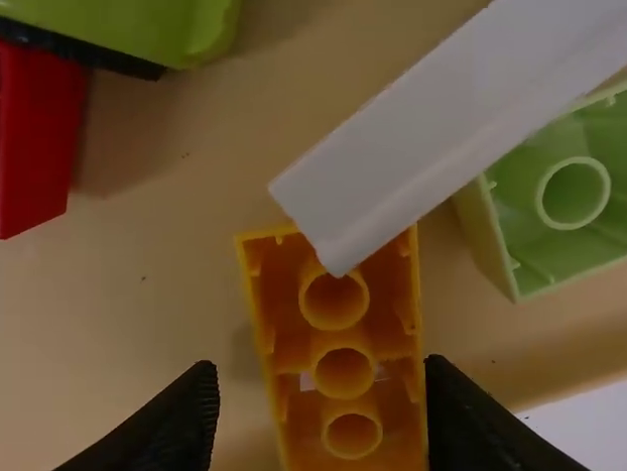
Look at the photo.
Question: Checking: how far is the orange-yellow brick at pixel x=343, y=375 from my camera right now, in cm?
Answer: 8.3 cm

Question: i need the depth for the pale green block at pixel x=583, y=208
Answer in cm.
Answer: 7.2 cm

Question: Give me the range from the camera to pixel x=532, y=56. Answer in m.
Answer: 0.046 m

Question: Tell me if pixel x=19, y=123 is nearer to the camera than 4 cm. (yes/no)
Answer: no

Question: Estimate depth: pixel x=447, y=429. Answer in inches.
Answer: 3.1 in

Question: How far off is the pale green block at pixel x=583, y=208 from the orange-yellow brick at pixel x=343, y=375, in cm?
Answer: 5.7 cm

